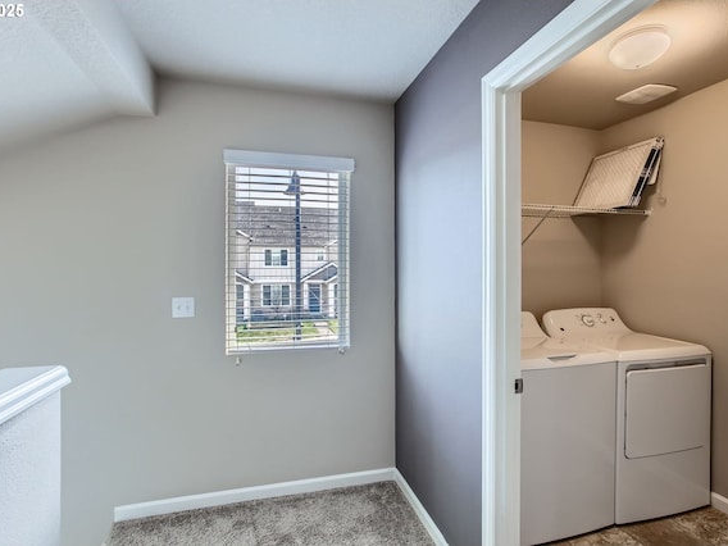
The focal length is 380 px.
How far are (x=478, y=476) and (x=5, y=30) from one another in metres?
2.38

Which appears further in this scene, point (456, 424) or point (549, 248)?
point (549, 248)

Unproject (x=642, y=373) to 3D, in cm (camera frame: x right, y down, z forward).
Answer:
(143, 52, 191)

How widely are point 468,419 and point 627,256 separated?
6.17 feet

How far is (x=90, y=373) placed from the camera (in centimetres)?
211

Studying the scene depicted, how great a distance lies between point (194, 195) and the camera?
2223 millimetres

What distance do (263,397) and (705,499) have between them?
2.59 meters

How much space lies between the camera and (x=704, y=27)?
62.7 inches

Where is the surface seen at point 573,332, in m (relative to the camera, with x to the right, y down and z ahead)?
(1.34, 0.38, 2.39)

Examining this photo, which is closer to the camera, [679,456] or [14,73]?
[14,73]

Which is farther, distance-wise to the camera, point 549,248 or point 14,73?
point 549,248

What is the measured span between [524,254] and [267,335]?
181 centimetres

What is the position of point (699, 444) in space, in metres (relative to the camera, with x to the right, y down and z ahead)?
(1.85, 0.94, 2.04)

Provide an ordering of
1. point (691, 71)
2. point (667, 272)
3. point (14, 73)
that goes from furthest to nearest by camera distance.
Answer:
point (667, 272), point (691, 71), point (14, 73)

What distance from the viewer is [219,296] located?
88.5 inches

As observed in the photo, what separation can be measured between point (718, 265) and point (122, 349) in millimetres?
3380

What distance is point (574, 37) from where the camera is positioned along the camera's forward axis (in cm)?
113

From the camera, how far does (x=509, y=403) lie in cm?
147

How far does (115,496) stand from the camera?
212cm

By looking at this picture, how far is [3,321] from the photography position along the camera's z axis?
2017 millimetres

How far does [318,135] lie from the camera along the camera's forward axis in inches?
93.6

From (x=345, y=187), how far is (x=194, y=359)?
1357 millimetres

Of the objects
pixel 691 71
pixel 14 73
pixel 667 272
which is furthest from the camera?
pixel 667 272
